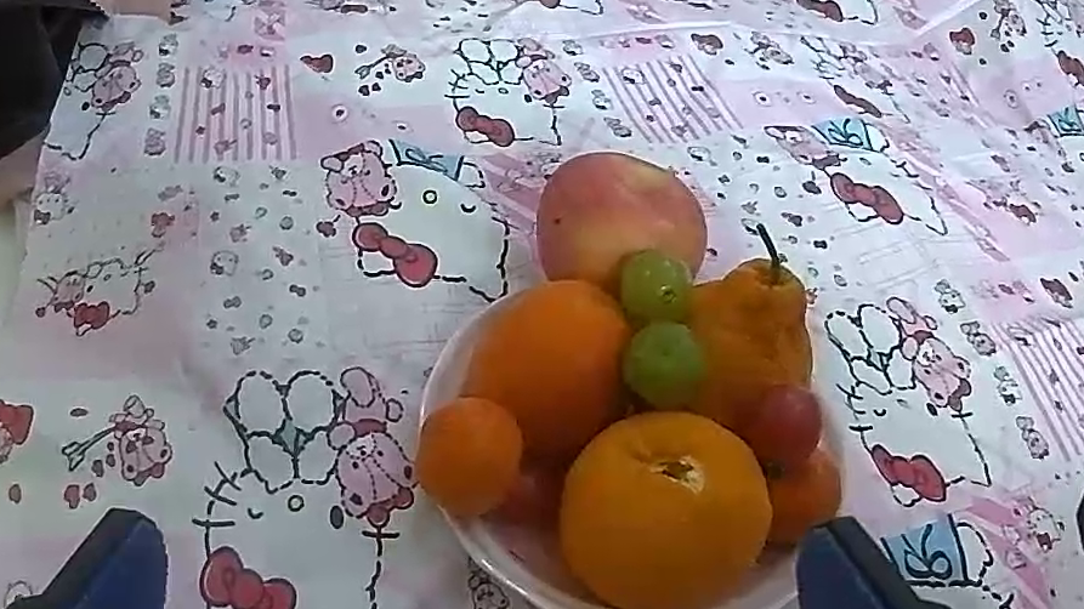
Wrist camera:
Q1. Quick one: tapping the orange pear-shaped fruit @ [755, 337] to move it farther from the small tangerine @ [470, 456]. right or left side, as seen in the image?
A1. left

Q2. If you edit the photo so the orange pear-shaped fruit @ [755, 337] and the small tangerine @ [470, 456] trade places, would the orange pear-shaped fruit @ [755, 337] then be on the left or right of the small tangerine @ [470, 456]?
A2. left

